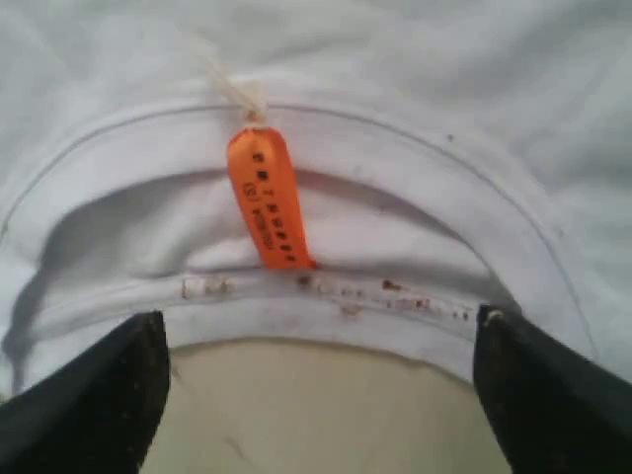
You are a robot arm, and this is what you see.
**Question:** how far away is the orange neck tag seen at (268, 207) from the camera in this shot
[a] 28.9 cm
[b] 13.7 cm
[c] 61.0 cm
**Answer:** [b] 13.7 cm

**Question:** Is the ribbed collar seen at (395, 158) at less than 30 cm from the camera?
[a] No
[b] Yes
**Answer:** [b] Yes

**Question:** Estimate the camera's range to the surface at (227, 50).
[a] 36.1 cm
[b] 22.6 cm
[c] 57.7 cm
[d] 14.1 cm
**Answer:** [d] 14.1 cm

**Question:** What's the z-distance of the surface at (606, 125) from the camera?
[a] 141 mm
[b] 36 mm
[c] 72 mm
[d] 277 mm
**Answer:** [a] 141 mm

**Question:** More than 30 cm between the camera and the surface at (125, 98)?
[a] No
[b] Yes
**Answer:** [a] No

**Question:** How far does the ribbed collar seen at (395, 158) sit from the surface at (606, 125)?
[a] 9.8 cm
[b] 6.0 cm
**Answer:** [b] 6.0 cm

